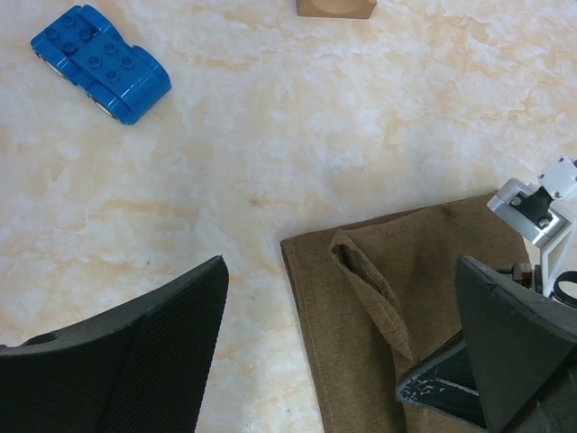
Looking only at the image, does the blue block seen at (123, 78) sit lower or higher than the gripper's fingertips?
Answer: higher
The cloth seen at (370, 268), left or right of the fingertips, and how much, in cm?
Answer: 2.4 cm to the right
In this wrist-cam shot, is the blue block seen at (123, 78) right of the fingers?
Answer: no
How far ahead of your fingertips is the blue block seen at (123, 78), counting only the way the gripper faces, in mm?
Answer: 193 mm
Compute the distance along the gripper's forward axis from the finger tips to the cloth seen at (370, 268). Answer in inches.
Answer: 3.7 in
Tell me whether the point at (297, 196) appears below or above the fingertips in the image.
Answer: above
